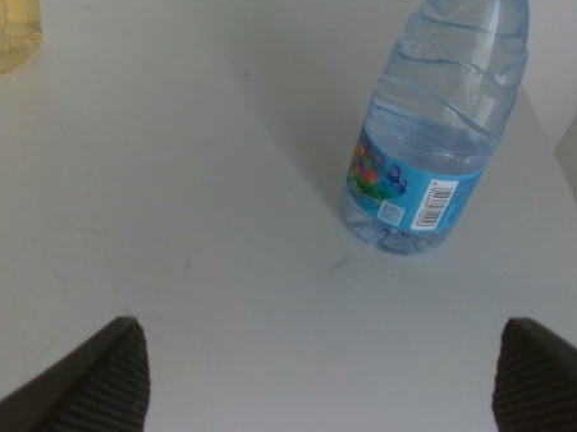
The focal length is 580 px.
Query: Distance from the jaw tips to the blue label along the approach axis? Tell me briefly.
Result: 15.8 cm from the fingertips.
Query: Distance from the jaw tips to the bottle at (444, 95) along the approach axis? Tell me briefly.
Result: 15.3 cm from the fingertips.
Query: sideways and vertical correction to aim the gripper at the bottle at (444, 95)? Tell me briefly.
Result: 5.8 cm right and 2.7 cm up, then it's aligned.
